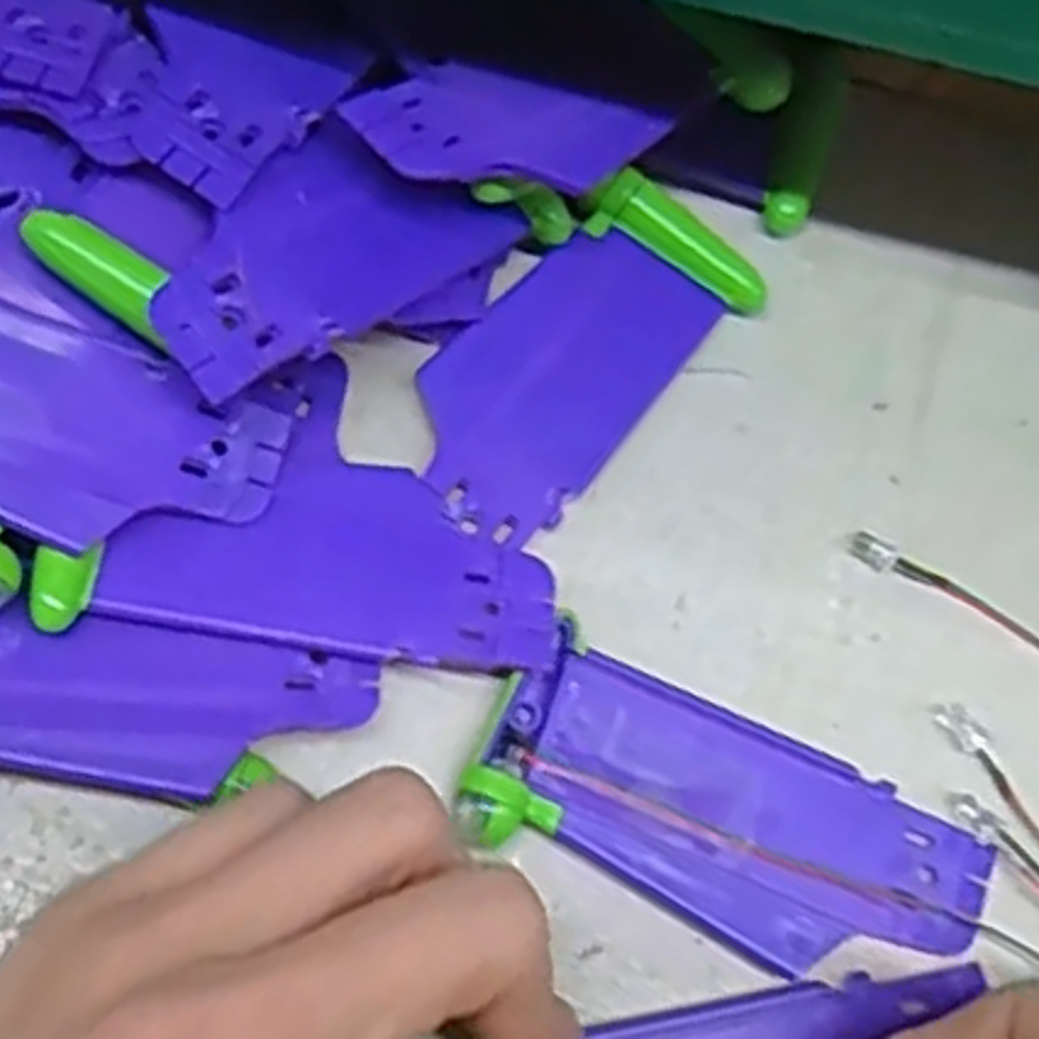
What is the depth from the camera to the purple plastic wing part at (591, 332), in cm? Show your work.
Edges: (703, 223), (441, 492)
Physical size across the view ≈ 7.3 cm
Size in the image = √((703 − 441)² + (492 − 223)²) = 376 px
Focal length ≈ 1380 px
Distance = focal length × physical size / size in the image = 1380 × 7.3 / 376 = 26.8 cm
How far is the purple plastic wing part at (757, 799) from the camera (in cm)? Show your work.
Edges: (494, 707), (965, 953)
Physical size across the view ≈ 9.3 cm
Size in the image = √((965 − 494)² + (953 − 707)²) = 531 px
Distance = focal length × physical size / size in the image = 1380 × 9.3 / 531 = 24.2 cm
